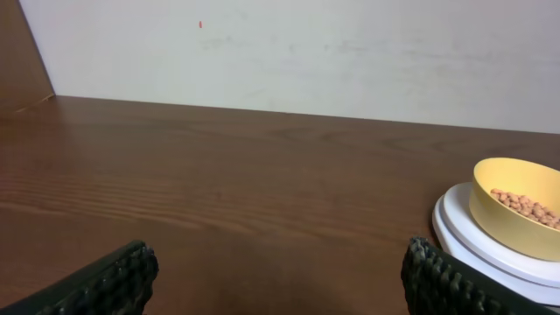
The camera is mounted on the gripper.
1. Forward gap along the tool axis between gripper tips and the white scale at (526, 274)?
about 11.4 cm
2. find the forward offset of the pale yellow-green bowl at (518, 176) from the fingertips along the gripper's axis
about 21.4 cm
3. What two moves in the plane perpendicular to the gripper's axis would put the TCP in line with the white scale at (526, 274)?
right: 22.3 cm and down: 13.6 cm
